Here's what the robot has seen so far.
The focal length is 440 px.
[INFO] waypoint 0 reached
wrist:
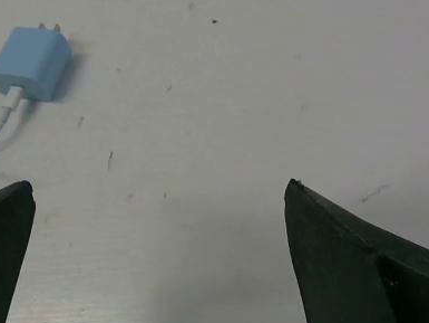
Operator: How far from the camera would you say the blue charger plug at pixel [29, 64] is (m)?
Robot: 0.270m.
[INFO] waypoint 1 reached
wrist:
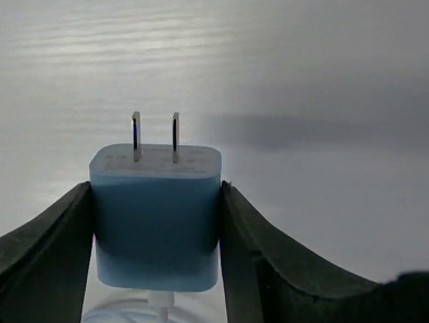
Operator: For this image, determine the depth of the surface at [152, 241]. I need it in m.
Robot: 0.139m.
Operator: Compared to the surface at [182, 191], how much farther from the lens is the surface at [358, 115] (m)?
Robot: 0.056m.
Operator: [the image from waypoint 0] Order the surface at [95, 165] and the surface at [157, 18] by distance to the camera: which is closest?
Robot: The surface at [95, 165].
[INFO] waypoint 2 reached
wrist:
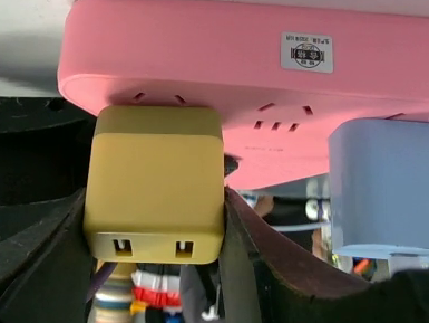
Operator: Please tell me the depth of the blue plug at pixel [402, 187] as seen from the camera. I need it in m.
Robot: 0.149m.
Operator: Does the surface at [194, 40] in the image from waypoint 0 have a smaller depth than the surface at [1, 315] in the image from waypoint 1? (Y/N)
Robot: N.
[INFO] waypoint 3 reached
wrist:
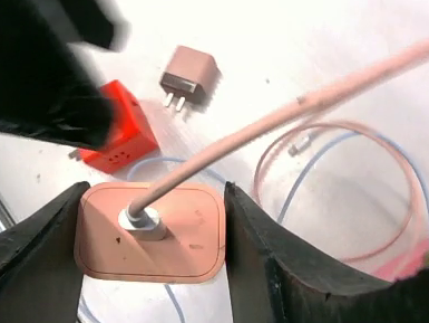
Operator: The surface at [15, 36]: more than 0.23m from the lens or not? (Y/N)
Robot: N.
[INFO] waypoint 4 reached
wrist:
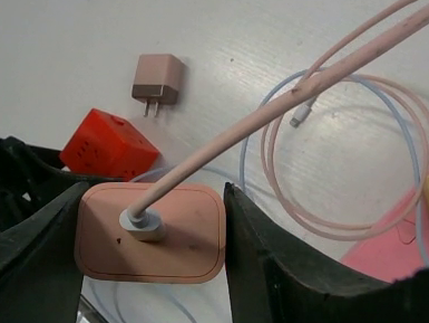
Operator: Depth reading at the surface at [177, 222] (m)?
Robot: 0.121m.
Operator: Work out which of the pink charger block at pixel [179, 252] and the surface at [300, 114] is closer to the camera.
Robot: The pink charger block at pixel [179, 252].
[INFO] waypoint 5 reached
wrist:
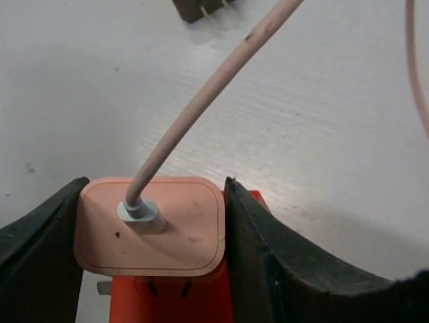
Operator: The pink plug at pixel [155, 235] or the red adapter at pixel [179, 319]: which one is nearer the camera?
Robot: The pink plug.
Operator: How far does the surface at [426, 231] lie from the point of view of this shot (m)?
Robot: 0.199m.
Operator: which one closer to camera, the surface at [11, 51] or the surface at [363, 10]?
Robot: The surface at [363, 10].
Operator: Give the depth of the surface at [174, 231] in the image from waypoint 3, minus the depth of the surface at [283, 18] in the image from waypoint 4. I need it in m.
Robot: -0.275m.
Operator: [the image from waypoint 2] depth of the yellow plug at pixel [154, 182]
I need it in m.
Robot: 0.126m.
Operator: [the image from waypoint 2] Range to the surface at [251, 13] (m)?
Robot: 0.138m.
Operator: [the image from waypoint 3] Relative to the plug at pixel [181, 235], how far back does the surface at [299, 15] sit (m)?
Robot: 0.310m.
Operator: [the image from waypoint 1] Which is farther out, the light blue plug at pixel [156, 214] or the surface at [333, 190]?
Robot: The surface at [333, 190].
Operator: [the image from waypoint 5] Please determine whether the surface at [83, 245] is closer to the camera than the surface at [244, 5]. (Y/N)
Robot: Y.
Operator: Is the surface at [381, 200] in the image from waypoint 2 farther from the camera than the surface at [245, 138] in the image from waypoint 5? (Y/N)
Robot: N.
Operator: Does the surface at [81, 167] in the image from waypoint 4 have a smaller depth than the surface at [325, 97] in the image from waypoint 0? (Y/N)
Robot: N.
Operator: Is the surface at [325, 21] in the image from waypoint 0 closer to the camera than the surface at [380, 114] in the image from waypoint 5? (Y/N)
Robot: N.
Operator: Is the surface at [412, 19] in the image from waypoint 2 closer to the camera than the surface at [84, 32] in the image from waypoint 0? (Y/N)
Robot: Y.
